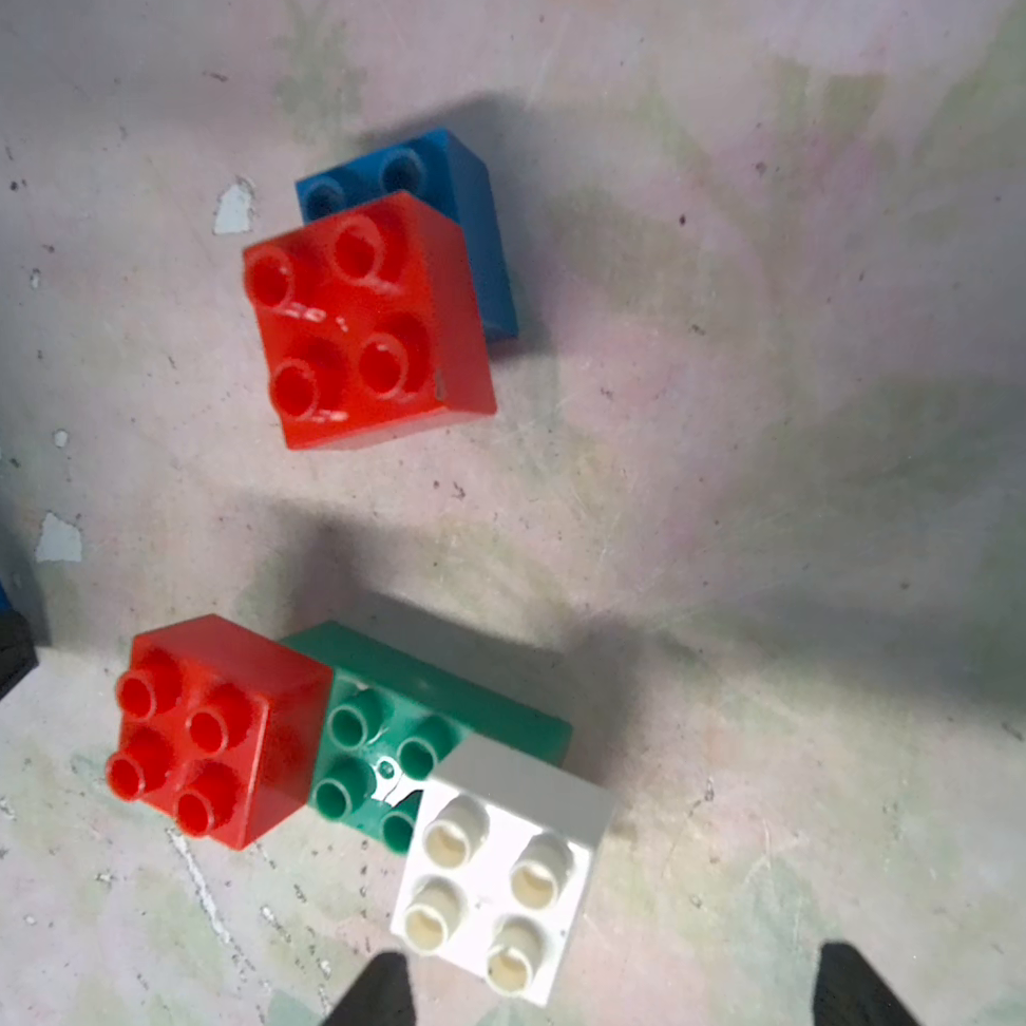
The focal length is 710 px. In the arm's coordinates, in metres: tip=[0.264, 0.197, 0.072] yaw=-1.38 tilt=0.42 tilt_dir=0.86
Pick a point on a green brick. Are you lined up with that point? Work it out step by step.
Green brick: pixel (410, 724)
Going straight down, the gripper lands at: (672, 773)
Error right in the picture ~ -0.051 m
Error up in the picture ~ 0.012 m
Picture right, in the arm's axes = (cos(yaw), sin(yaw)) = (cos(-1.38), sin(-1.38)) = (0.190, -0.982)
Picture up, in the arm's axes = (-sin(yaw), cos(yaw)) = (0.982, 0.190)
Move = error right * picture right + error up * picture up = -0.051 * (0.190, -0.982) + 0.012 * (0.982, 0.190) = (0.002, 0.052) m
Target = tip + move = (0.264, 0.197) + (0.002, 0.052) = (0.266, 0.249) m
Length of the move = sqrt(0.002**2 + 0.052**2) = 0.052 m
Lined up (within 0.02 m)? 0.052 >= 0.02, so no
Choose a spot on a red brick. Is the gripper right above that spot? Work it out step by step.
Red brick: pixel (220, 724)
Going straight down, the gripper lands at: (672, 773)
Error right in the picture ~ -0.079 m
Error up in the picture ~ 0.015 m
Picture right, in the arm's axes = (cos(yaw), sin(yaw)) = (cos(-1.38), sin(-1.38)) = (0.190, -0.982)
Picture up, in the arm's axes = (-sin(yaw), cos(yaw)) = (0.982, 0.190)
Move = error right * picture right + error up * picture up = -0.079 * (0.190, -0.982) + 0.015 * (0.982, 0.190) = (0.000, 0.080) m
Target = tip + move = (0.264, 0.197) + (0.000, 0.080) = (0.264, 0.277) m
Length of the move = sqrt(0.000**2 + 0.080**2) = 0.080 m
Lined up (within 0.02 m)? 0.080 >= 0.02, so no
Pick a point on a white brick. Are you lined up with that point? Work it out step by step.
White brick: pixel (499, 877)
Going straight down, the gripper lands at: (672, 773)
Error right in the picture ~ -0.023 m
Error up in the picture ~ -0.006 m
Picture right, in the arm's axes = (cos(yaw), sin(yaw)) = (cos(-1.38), sin(-1.38)) = (0.190, -0.982)
Picture up, in the arm's axes = (-sin(yaw), cos(yaw)) = (0.982, 0.190)
Move = error right * picture right + error up * picture up = -0.023 * (0.190, -0.982) + (-0.006) * (0.982, 0.190) = (-0.010, 0.021) m
Target = tip + move = (0.264, 0.197) + (-0.010, 0.021) = (0.254, 0.218) m
Length of the move = sqrt((-0.010)**2 + 0.021**2) = 0.023 m
Lined up (within 0.02 m)? 0.023 >= 0.02, so no
